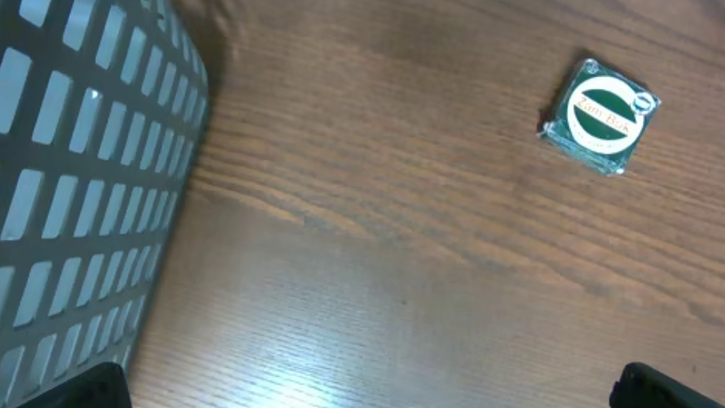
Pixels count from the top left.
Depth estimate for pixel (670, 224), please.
14.8 inches

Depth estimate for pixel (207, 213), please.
15.2 inches

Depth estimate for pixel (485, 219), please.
14.9 inches

